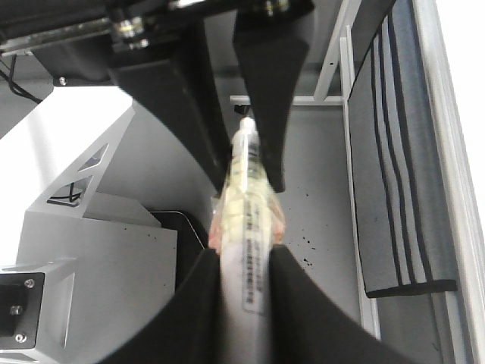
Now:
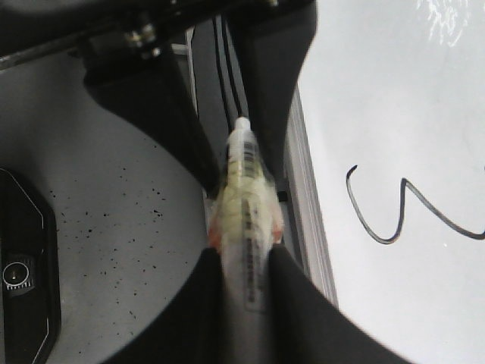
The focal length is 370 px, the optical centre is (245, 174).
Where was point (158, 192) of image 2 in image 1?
[309, 241]
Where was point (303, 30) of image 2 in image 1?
moved
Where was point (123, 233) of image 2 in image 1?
hidden
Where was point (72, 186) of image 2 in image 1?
hidden
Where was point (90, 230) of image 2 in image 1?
hidden
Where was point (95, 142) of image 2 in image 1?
hidden
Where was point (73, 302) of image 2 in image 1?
hidden
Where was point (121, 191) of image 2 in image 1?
hidden
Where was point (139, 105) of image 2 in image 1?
moved
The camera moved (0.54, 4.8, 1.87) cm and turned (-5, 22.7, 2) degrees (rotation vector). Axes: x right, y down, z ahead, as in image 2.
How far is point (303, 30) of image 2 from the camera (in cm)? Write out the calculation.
Same point in image 1: it moved, so can't triangulate
Estimated depth ≈ 10.1 cm
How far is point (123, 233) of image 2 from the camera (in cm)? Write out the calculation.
Same point in image 1: hidden, so can't triangulate
Estimated depth ≈ 104.7 cm
